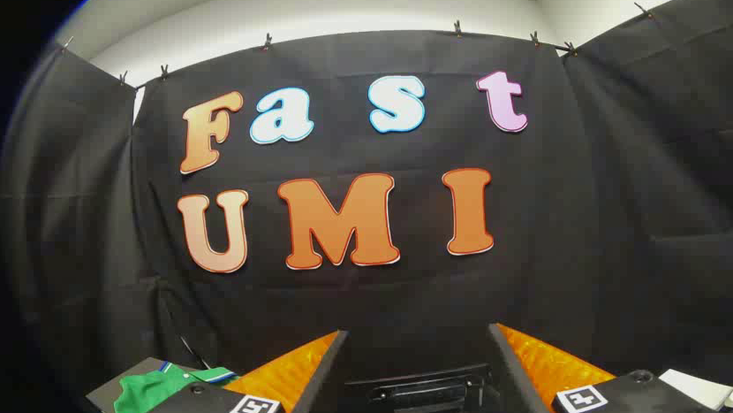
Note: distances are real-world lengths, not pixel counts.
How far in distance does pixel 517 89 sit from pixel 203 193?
1.298 m

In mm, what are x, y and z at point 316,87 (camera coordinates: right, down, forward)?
(-197, -487, 941)

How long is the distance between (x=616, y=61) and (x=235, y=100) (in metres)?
1.616

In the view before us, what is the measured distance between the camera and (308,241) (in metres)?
0.904

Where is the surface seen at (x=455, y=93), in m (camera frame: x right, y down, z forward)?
(0.311, -0.484, 0.938)

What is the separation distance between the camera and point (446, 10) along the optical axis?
104.1 centimetres

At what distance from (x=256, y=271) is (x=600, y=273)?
1.312 m

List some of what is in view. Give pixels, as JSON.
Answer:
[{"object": "matching marker", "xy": [581, 398]}, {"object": "square black-and-white marker", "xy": [254, 408]}]

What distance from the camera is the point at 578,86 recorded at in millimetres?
921

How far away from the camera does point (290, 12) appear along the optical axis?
1.007 meters

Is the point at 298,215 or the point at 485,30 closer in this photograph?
the point at 298,215

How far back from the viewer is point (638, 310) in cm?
61.4

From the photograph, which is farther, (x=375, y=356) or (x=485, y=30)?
(x=485, y=30)

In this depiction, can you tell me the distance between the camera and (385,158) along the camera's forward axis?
91.9 cm

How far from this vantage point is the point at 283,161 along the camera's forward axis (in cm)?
92.4

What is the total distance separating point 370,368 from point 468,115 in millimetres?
1113

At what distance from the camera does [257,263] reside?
0.905 meters
